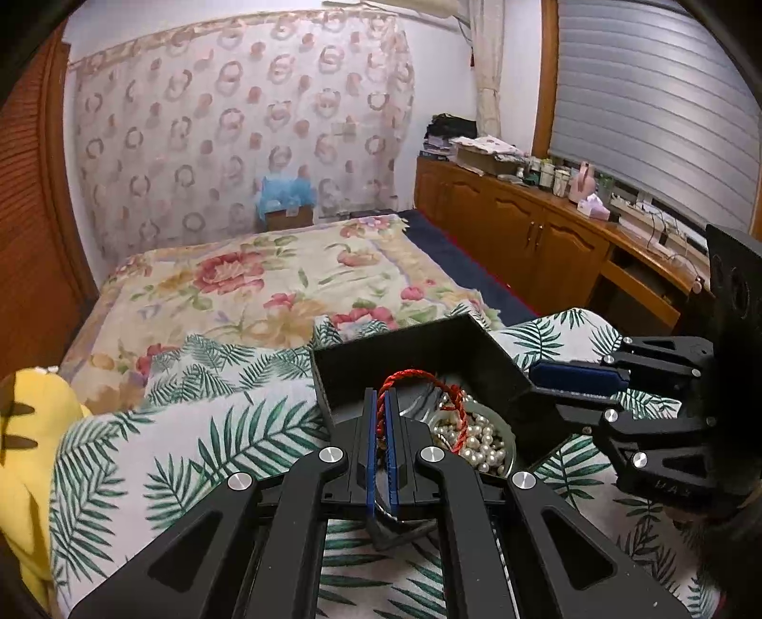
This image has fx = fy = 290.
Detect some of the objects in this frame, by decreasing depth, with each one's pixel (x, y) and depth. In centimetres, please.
- black bag: [447, 126], 163.0 cm
- cardboard box: [278, 220], 157.7 cm
- cardboard box: [470, 156], 149.3 cm
- glass jar: [546, 180], 136.8 cm
- glass jar: [562, 175], 123.0 cm
- pink bottle: [583, 184], 110.0 cm

